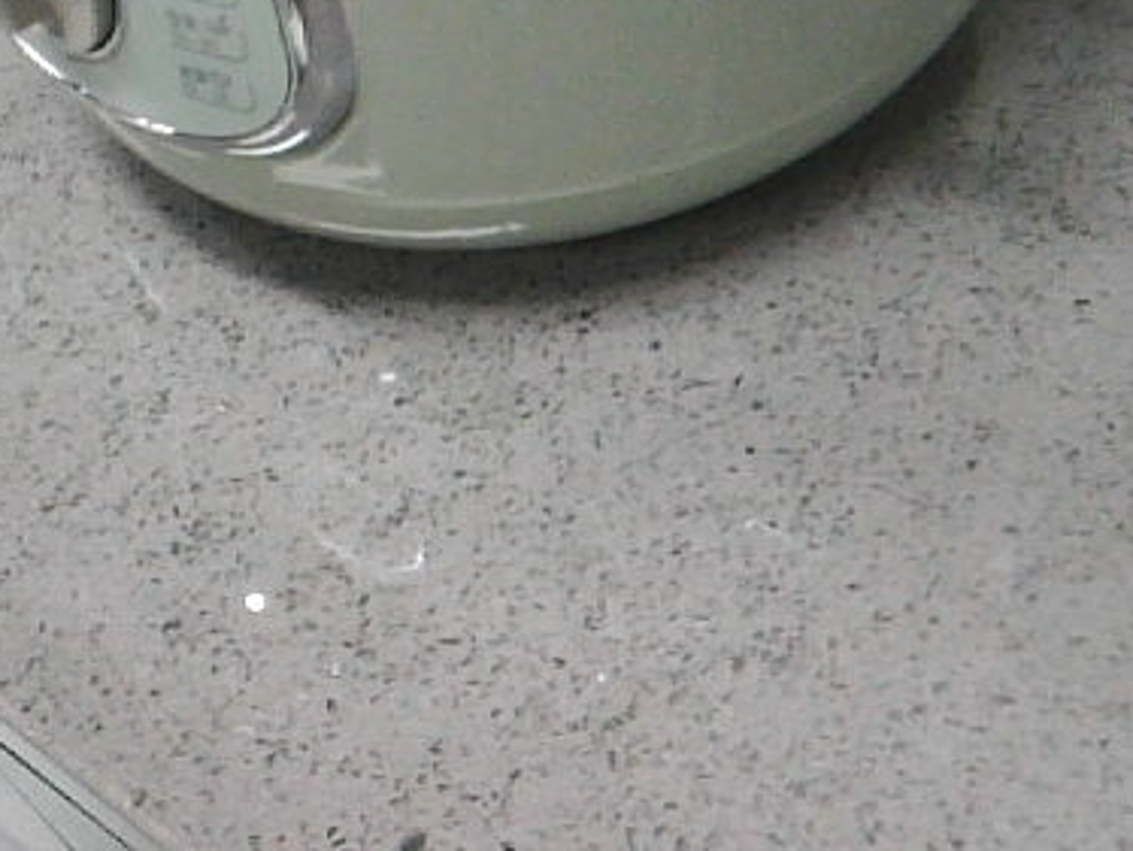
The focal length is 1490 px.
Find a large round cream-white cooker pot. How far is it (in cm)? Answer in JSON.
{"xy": [401, 74], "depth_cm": 28.9}
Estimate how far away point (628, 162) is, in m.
0.306
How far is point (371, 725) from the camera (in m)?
0.293
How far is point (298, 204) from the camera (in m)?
0.326
